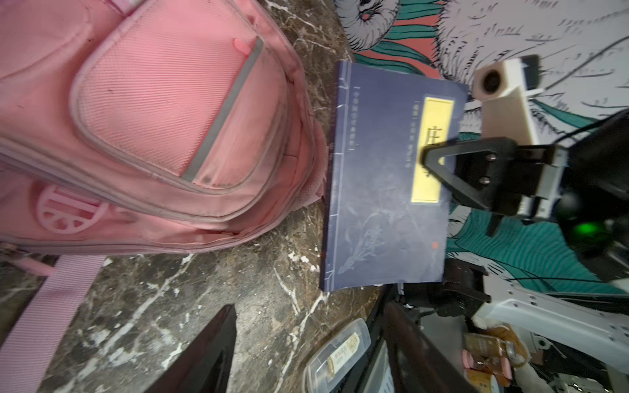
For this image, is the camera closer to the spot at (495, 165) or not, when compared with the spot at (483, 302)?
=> Yep.
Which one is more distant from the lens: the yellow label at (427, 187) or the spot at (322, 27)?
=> The spot at (322, 27).
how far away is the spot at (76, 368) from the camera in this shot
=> 15.9 centimetres.
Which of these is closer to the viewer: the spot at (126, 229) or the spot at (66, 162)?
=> The spot at (66, 162).
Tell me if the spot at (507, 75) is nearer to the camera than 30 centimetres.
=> Yep.
